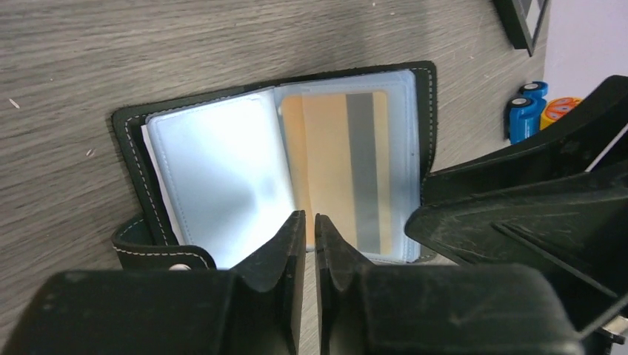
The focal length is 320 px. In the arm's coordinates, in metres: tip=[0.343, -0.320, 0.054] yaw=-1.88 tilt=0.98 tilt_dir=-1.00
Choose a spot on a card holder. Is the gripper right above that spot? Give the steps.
Card holder: pixel (129, 116)
Going straight down, the gripper lands at: (270, 206)
Offset right in the image ≈ -0.062 m
Offset up in the image ≈ 0.046 m
Image right, in the arm's axes = (cos(yaw), sin(yaw)) = (cos(-1.88), sin(-1.88)) = (-0.304, -0.953)
Image up, in the arm's axes = (-sin(yaw), cos(yaw)) = (0.953, -0.304)
Move = offset right · image right + offset up · image up = -0.062 · (-0.304, -0.953) + 0.046 · (0.953, -0.304) = (0.063, 0.045) m
Target = tip + move = (0.343, -0.320) + (0.063, 0.045) = (0.406, -0.275) m
Distance to move = √(0.063² + 0.045²) = 0.077 m
Lined up (within 0.02 m)? 0.077 ≥ 0.02, so no
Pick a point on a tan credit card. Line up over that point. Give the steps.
Tan credit card: pixel (334, 122)
Going straight down, the gripper lands at: (270, 206)
Offset right in the image ≈ 0.020 m
Offset up in the image ≈ 0.044 m
Image right, in the arm's axes = (cos(yaw), sin(yaw)) = (cos(-1.88), sin(-1.88)) = (-0.304, -0.953)
Image up, in the arm's axes = (-sin(yaw), cos(yaw)) = (0.953, -0.304)
Move = offset right · image right + offset up · image up = 0.020 · (-0.304, -0.953) + 0.044 · (0.953, -0.304) = (0.036, -0.032) m
Target = tip + move = (0.343, -0.320) + (0.036, -0.032) = (0.379, -0.352) m
Distance to move = √(0.036² + (-0.032)²) = 0.048 m
Already lined up (within 0.02 m)? 0.048 ≥ 0.02, so no
